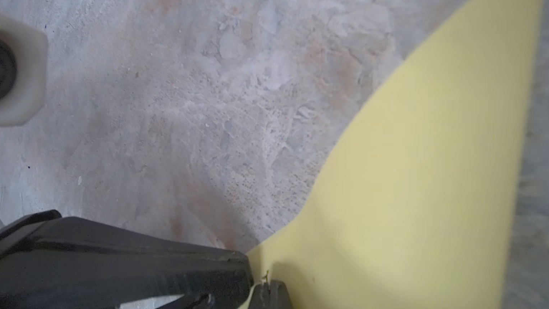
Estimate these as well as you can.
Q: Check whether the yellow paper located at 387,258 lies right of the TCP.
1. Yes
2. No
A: 1. Yes
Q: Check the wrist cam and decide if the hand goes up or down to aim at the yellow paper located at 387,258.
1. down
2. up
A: 2. up
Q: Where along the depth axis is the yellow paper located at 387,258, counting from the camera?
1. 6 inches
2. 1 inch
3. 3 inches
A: 3. 3 inches
